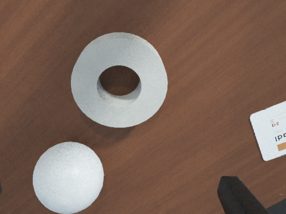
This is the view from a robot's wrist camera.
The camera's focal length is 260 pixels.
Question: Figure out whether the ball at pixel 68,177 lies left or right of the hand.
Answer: Easy: left.

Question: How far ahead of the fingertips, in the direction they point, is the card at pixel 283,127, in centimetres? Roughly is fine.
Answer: 10 cm ahead.

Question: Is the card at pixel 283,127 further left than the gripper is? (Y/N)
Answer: N

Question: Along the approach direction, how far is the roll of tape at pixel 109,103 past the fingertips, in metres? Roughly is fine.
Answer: Something like 0.09 m.

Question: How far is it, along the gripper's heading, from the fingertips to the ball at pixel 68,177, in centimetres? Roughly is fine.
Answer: 6 cm along the approach axis.

